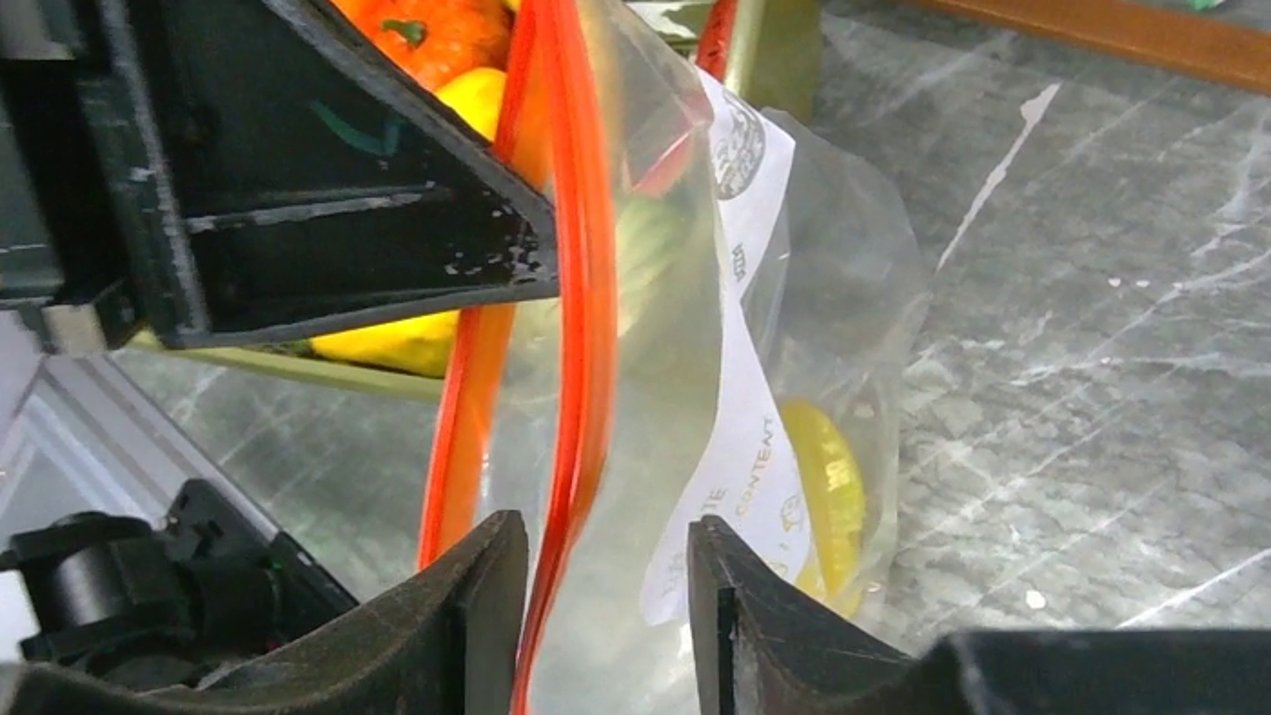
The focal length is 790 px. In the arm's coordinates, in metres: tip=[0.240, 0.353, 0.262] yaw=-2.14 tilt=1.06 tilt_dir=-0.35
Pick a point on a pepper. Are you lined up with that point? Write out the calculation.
Pepper: at (442, 37)
Going straight down, the gripper lands at: (819, 543)
Gap right in the picture ≈ -0.172 m
Gap up in the picture ≈ 0.259 m
Picture right, in the arm's axes = (cos(yaw), sin(yaw)) = (cos(-2.14), sin(-2.14)) = (-0.539, -0.842)
Picture up, in the arm's axes = (-sin(yaw), cos(yaw)) = (0.842, -0.539)
Move = gap right × picture right + gap up × picture up = -0.172 × (-0.539, -0.842) + 0.259 × (0.842, -0.539) = (0.311, 0.005) m
Target = tip + move = (0.240, 0.353) + (0.311, 0.005) = (0.551, 0.358) m
Distance to move = √(0.311² + 0.005²) = 0.311 m
Lined up (within 0.02 m)? 0.311 ≥ 0.02, so no
